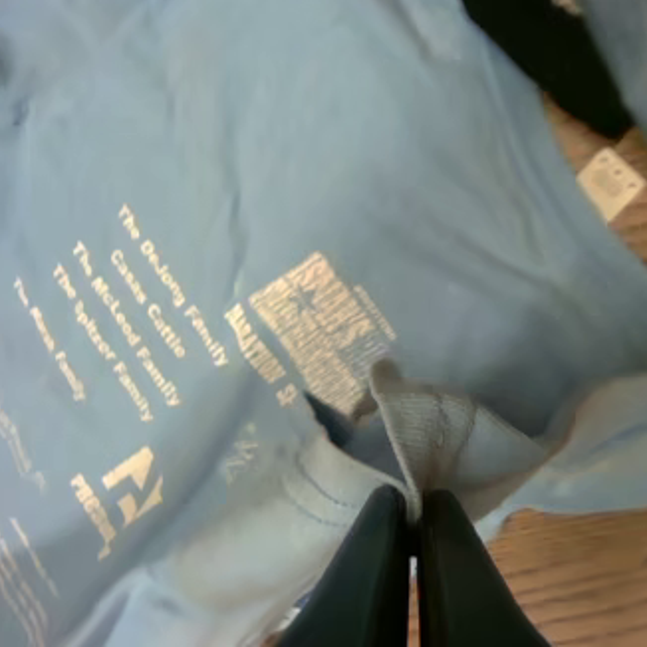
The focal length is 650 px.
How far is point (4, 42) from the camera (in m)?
0.394
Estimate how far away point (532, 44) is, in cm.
27.6
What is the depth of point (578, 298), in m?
0.306
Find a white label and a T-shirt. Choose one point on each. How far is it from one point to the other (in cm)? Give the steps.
White label: pixel (612, 183), depth ≈ 29.9 cm
T-shirt: pixel (251, 201), depth ≈ 35.2 cm
Gap across the image ≈ 18.1 cm
Depth gap = 35.2 - 29.9 = 5.3 cm
Distance = sqrt(gap across the image^2 + depth gap^2) = sqrt(18.1^2 + 5.3^2) = 18.9 cm
